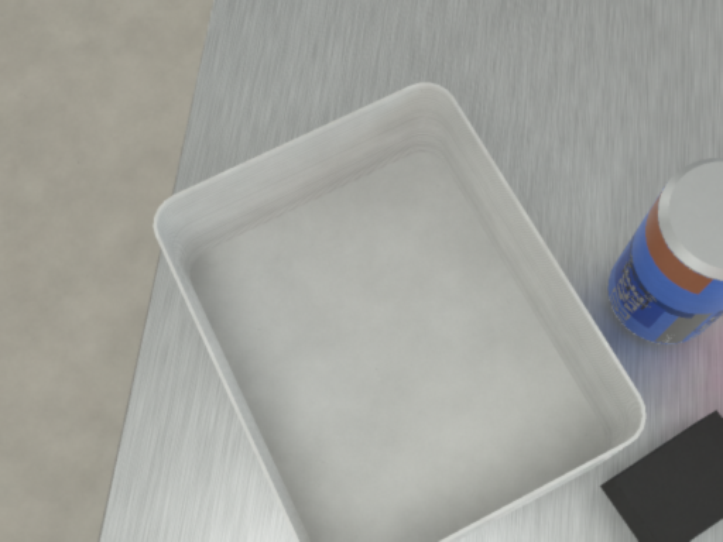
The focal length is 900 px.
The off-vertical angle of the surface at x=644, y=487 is 90°.
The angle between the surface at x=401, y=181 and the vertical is 90°.
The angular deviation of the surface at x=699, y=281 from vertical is 1°.
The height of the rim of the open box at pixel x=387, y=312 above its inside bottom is 82 mm.
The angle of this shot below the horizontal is 70°.
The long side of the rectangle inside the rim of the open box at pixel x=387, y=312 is 225 mm.
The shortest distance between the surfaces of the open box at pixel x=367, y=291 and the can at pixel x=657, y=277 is 41 mm.
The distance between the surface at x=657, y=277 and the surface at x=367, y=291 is 176 mm.
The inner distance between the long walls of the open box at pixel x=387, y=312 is 180 mm.
